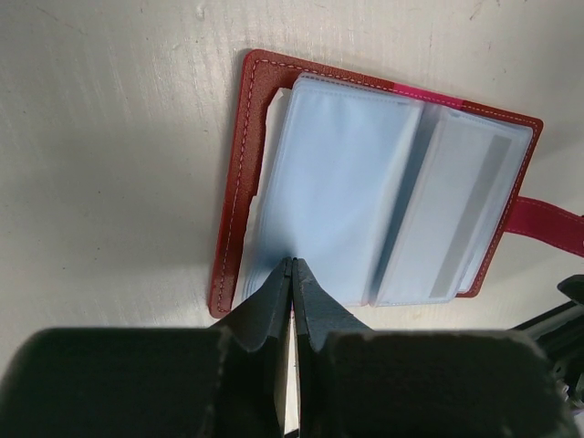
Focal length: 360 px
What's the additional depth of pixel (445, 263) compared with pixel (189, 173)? 0.063 metres
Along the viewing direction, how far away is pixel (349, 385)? 0.030 metres
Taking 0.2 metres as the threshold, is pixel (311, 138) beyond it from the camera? no
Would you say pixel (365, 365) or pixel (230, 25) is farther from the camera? pixel (230, 25)
